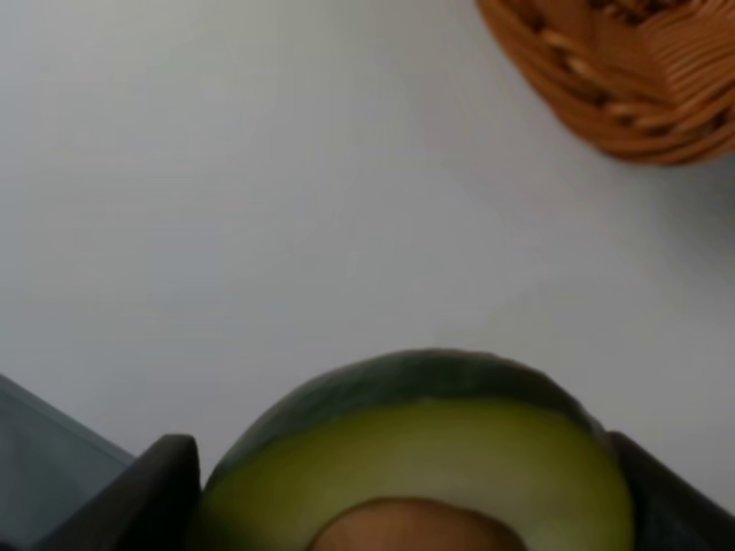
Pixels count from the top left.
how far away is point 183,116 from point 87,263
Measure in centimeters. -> 6.6
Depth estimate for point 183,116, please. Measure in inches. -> 9.5
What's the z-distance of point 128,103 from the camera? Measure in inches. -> 9.5
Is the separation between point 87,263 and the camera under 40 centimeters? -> Yep.
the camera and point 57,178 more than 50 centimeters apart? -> Nope.
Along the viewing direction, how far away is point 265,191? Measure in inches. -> 9.7
